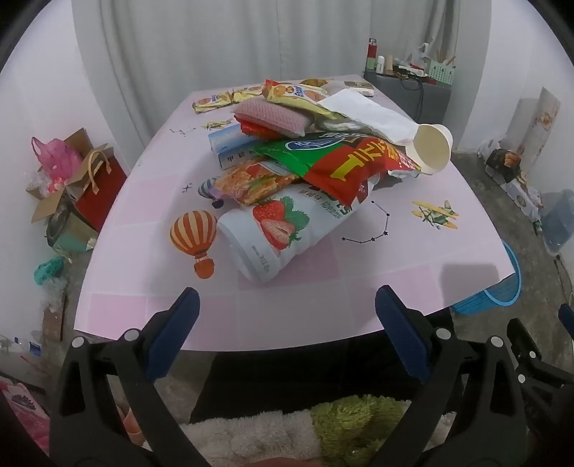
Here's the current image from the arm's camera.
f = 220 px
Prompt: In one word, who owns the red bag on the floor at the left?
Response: Unknown

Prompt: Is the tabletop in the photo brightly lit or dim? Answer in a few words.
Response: Brightly lit

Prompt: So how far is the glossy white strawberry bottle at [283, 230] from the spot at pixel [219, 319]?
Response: Straight line: 10 centimeters.

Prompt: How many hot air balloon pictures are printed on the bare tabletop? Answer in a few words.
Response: Just one

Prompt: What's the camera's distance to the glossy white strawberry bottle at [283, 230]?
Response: The camera is 17 centimeters from the glossy white strawberry bottle at [283, 230].

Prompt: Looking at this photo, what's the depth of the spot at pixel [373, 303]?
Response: The spot at pixel [373, 303] sits about 18 centimeters away.

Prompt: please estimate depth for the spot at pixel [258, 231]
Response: About 16 centimeters from the camera.

